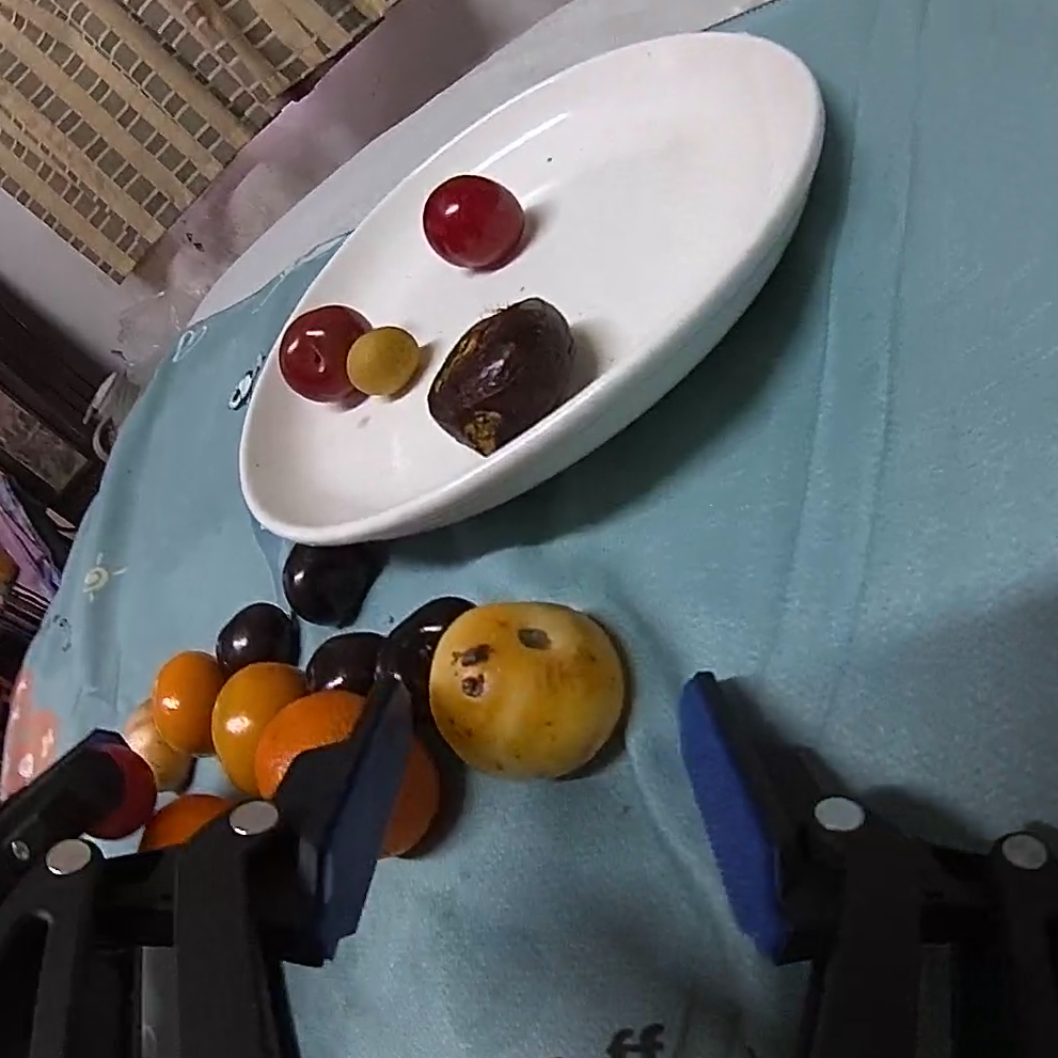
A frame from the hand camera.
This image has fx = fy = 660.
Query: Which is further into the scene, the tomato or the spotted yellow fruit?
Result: The tomato.
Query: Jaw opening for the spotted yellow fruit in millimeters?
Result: 39mm.
